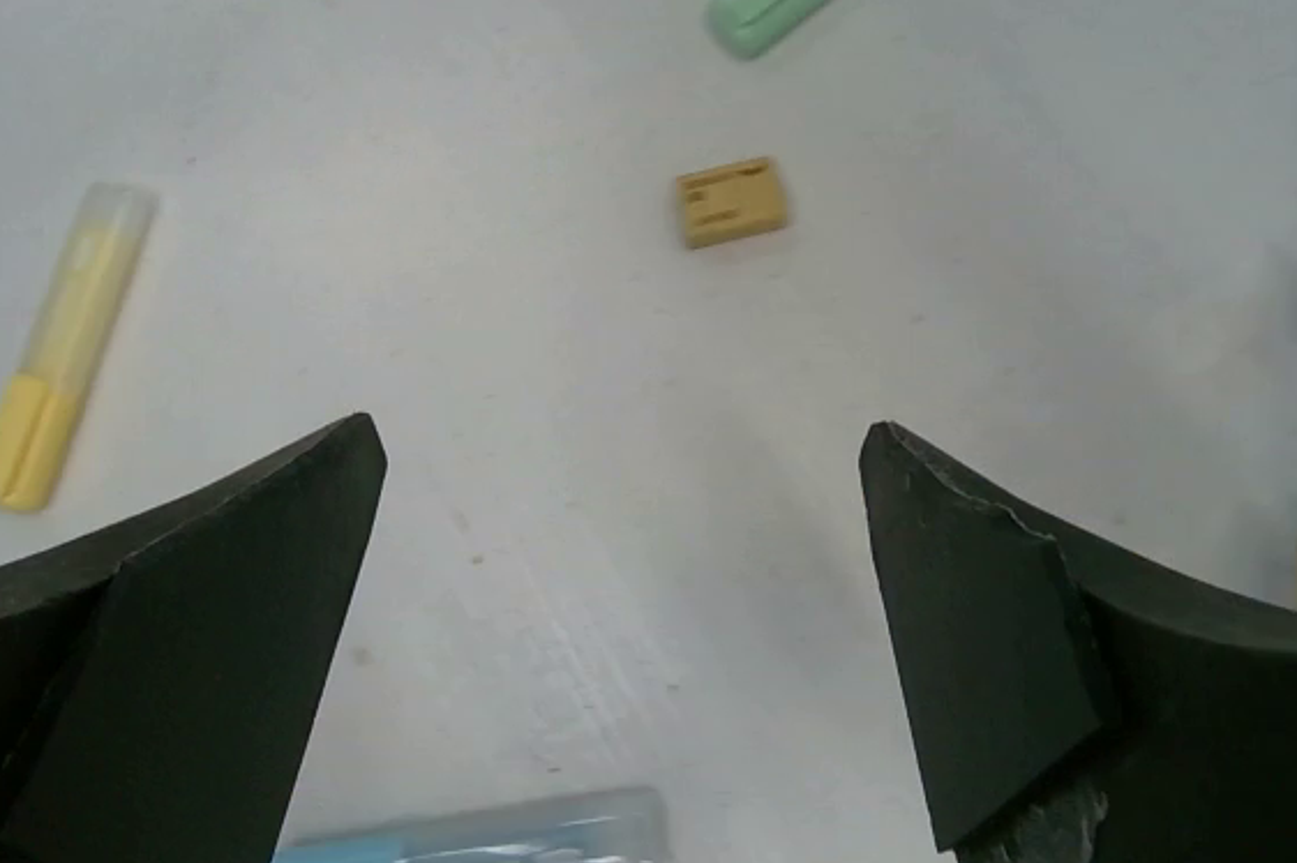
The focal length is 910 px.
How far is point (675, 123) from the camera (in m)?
0.308
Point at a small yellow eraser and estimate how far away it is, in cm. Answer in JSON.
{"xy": [732, 204], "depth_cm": 28.7}
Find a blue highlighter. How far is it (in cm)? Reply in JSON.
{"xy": [476, 843], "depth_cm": 26.3}
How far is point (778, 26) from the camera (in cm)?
30.1
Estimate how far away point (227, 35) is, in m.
0.342
